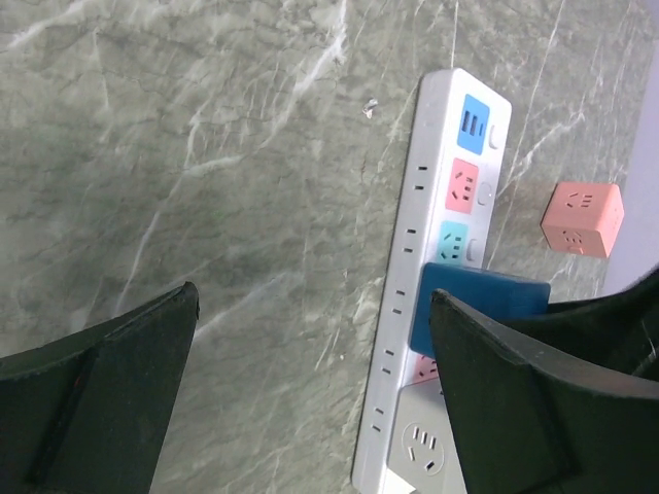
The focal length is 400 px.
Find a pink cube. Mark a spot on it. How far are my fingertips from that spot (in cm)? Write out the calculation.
Where the fingertips would meet: pixel (311, 297), depth ≈ 14.9 cm
Pink cube: pixel (583, 218), depth ≈ 41.7 cm
Forward = object depth - fingertip depth = 41.7 - 14.9 = 26.8 cm
Right of the fingertips ≈ 27.2 cm
Down from the fingertips ≈ -5.0 cm
Straight-line distance = sqrt(forward^2 + right^2 + down^2) = sqrt(26.8^2 + 27.2^2 + (-5.0)^2) = 38.5 cm
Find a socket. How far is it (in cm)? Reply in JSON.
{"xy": [413, 257], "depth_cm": 27.2}
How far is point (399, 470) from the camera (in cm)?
27.1
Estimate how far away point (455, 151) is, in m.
0.265
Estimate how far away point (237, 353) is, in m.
0.215
